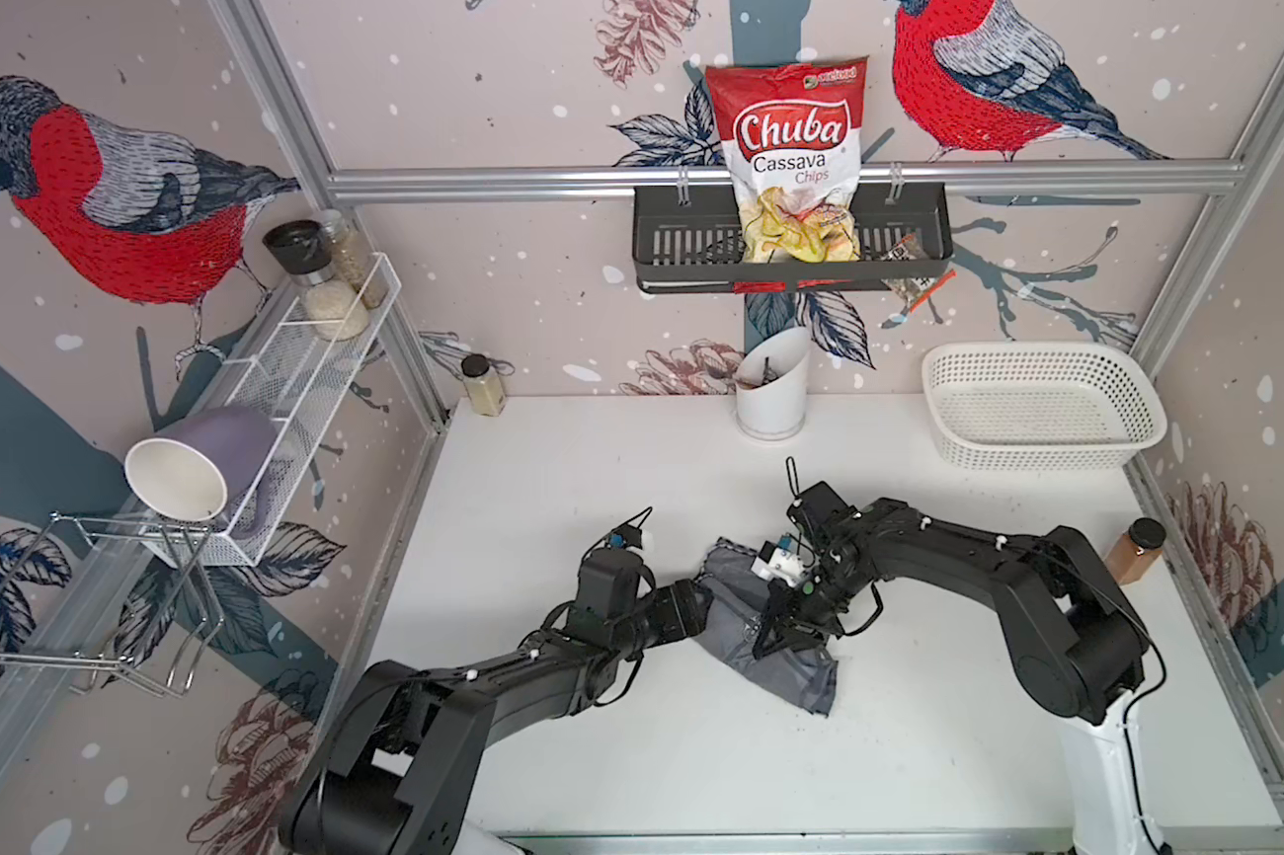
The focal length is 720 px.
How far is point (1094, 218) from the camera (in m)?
1.04
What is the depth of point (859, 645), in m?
0.95
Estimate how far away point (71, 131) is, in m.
0.62
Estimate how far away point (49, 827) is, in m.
0.60
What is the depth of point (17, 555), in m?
0.58
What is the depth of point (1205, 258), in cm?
102.8
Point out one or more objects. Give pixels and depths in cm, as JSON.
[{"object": "white perforated plastic basket", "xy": [1006, 404], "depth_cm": 123.1}, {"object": "purple white cup", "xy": [189, 472], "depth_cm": 61.9}, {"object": "small yellow spice jar", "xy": [484, 382], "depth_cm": 118.1}, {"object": "clear glass jar", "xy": [354, 262], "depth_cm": 86.7}, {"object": "red handled brush", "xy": [900, 319], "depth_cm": 117.9}, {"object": "red Chuba chips bag", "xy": [790, 130], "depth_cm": 81.9}]
